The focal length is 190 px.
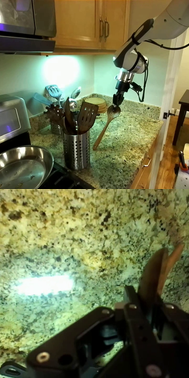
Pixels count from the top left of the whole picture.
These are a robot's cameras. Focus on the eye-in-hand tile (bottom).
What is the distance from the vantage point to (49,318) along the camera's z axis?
0.34 m

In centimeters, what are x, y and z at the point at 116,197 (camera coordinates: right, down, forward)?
(3.2, -12.7, 28.2)

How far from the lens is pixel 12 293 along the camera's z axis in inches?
11.81

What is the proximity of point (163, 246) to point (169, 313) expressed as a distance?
0.882ft

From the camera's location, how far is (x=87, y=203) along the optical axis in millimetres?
274

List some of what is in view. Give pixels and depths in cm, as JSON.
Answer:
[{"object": "speckled table", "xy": [42, 241], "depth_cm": 27.9}]

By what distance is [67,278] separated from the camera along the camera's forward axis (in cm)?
31.9

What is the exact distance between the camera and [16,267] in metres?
0.28

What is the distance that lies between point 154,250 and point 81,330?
28.8cm

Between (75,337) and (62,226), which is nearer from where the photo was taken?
(75,337)

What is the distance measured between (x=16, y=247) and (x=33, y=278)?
5.3 centimetres

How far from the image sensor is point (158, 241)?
344 mm

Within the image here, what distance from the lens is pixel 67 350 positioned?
8.7cm

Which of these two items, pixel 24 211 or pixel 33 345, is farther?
pixel 33 345

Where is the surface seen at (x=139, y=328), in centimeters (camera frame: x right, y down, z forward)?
(2.2, 2.2, 9.3)

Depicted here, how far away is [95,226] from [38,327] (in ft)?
0.65

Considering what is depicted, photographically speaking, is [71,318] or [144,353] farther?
[71,318]

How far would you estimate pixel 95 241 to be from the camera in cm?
30.4
